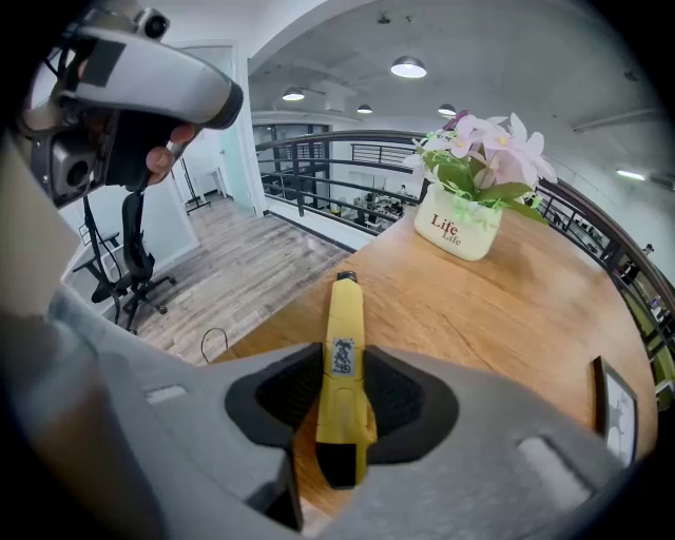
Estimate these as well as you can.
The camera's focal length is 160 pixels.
How distant is the yellow utility knife seen at (344, 359) from the spot at pixel (313, 137)?
(a) 1590 mm
(b) 2381 mm
=> a
How distant is the spot at pixel (237, 157) from the spot at pixel (305, 264)?
(a) 1846 mm
(b) 1169 mm
=> a
How distant is the spot at pixel (463, 228) from the spot at pixel (383, 242)?
(a) 67 mm
(b) 181 mm
(c) 297 mm
(d) 110 mm
=> d
